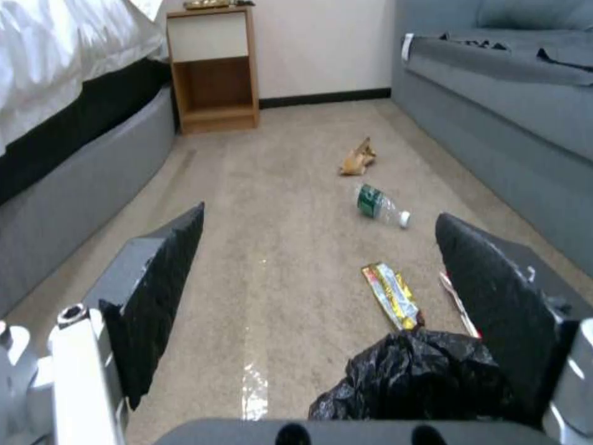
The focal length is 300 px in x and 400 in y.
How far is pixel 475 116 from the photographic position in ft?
3.31

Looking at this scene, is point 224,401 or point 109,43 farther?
point 109,43

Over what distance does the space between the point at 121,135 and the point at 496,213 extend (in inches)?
47.35

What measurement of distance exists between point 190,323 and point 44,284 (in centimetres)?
42.6

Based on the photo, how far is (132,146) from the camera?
42.68 inches

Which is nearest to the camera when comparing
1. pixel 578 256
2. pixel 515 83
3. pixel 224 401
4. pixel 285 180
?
pixel 224 401

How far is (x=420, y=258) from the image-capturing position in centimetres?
75.0

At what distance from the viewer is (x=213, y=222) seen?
928 millimetres

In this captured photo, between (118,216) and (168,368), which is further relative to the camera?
(118,216)

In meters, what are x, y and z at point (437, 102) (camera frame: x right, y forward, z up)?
(0.590, 1.264, 0.376)

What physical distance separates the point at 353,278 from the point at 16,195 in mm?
781

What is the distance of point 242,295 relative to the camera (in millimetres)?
691

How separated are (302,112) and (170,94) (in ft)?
2.36

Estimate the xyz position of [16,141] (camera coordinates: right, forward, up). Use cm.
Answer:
(-60.8, 65.4, 13.2)

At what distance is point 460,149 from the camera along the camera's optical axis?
112.5cm

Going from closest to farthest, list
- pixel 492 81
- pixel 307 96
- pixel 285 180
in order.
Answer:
pixel 492 81 < pixel 285 180 < pixel 307 96

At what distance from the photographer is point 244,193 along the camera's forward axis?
1066 mm

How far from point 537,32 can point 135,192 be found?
60.29 inches

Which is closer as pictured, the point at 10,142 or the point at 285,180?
the point at 10,142

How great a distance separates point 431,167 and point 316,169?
431 mm

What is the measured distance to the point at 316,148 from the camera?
4.417 ft

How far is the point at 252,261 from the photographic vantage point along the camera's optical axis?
30.62 inches

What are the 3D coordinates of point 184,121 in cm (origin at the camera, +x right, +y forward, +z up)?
(-58.1, 157.8, 39.6)
